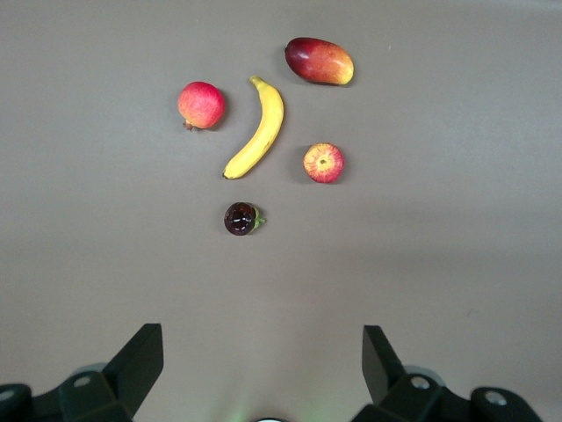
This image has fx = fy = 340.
What is the true length of the larger plain red fruit at x=319, y=61, not its size in pixels?
[A] 36 cm
[B] 12 cm
[C] 20 cm
[B]
How far away does the larger plain red fruit at x=319, y=61 sit from the point where this was shot?
[A] 40 cm
[B] 56 cm
[C] 115 cm
[D] 80 cm
[B]
Determine the distance from the banana at x=255, y=149 to the larger plain red fruit at x=319, y=61.
[A] 18 cm
[B] 34 cm
[A]
What's the depth to the banana at x=255, y=149?
[A] 118 cm
[B] 61 cm
[B]
